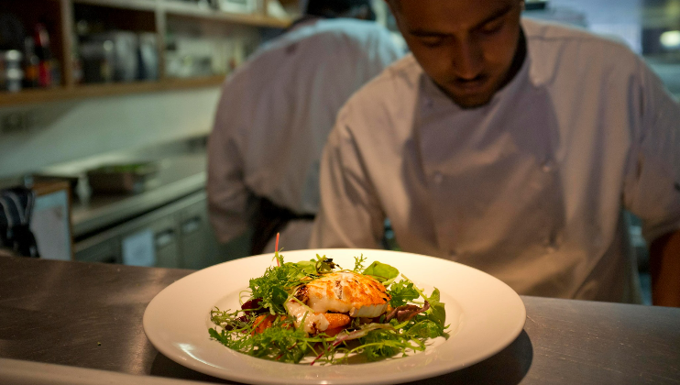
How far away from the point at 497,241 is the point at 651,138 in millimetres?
456

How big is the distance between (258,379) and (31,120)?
3069mm

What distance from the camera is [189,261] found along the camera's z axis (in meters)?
3.37

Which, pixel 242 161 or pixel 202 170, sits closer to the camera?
pixel 242 161

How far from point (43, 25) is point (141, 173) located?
0.84 meters

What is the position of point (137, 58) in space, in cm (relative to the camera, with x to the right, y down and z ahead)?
(-119, -79, 328)

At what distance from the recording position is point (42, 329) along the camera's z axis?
67cm

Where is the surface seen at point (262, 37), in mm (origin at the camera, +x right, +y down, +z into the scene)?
(-729, -1463, 5254)

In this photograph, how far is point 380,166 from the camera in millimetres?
1562

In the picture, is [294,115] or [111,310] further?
[294,115]

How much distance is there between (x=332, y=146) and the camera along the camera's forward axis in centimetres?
165

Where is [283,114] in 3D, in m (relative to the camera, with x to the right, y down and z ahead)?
(-0.26, -0.37, 2.61)

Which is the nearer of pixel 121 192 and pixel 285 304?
pixel 285 304

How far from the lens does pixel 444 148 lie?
1493mm

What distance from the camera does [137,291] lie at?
31.4 inches

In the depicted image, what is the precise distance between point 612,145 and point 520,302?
959mm

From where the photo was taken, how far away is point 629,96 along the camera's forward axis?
4.68ft

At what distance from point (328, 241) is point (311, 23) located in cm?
146

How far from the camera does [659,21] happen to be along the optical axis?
3.84 metres

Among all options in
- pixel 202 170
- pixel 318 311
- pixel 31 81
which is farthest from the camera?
pixel 202 170

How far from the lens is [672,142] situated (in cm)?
137

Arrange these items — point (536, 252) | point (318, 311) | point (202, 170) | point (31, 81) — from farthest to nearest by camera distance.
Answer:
point (202, 170) > point (31, 81) > point (536, 252) > point (318, 311)

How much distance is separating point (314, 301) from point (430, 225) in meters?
0.96
